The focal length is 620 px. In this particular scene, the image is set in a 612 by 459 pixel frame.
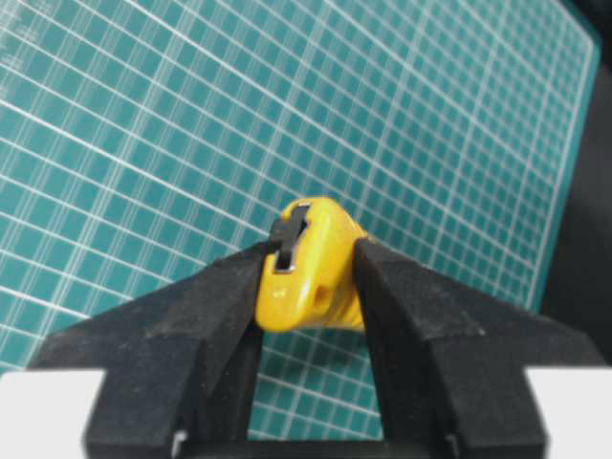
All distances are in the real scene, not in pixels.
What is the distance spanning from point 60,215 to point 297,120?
9.4 cm

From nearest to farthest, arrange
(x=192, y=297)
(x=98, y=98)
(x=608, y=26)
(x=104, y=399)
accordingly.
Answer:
(x=104, y=399)
(x=192, y=297)
(x=98, y=98)
(x=608, y=26)

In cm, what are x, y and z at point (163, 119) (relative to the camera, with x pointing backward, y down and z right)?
(-20.0, -3.8, -4.5)

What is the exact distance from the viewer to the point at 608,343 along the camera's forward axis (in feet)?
1.206

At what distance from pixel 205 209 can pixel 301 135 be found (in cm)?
5.0

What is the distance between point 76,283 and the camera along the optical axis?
187mm

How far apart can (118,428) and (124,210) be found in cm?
13.1

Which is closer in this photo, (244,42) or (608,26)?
(244,42)

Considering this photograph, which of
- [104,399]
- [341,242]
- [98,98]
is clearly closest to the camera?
[104,399]

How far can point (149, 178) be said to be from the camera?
19.9 cm

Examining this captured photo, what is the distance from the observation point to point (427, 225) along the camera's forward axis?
0.904ft

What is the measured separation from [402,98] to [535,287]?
5.21 inches

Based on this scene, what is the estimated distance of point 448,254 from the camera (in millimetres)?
284

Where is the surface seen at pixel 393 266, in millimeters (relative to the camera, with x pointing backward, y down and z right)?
(-128, 6, 19)

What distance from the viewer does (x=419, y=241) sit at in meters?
0.273

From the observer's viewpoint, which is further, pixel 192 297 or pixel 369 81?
pixel 369 81

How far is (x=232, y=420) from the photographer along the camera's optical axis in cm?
11.6

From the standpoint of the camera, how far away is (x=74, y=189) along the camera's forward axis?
0.609ft

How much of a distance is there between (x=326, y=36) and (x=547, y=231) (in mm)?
168

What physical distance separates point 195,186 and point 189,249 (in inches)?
0.83

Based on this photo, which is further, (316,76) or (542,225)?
(542,225)

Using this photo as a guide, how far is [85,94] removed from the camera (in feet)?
0.608

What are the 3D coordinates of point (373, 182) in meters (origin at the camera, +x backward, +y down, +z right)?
(-0.256, -0.023, 0.029)
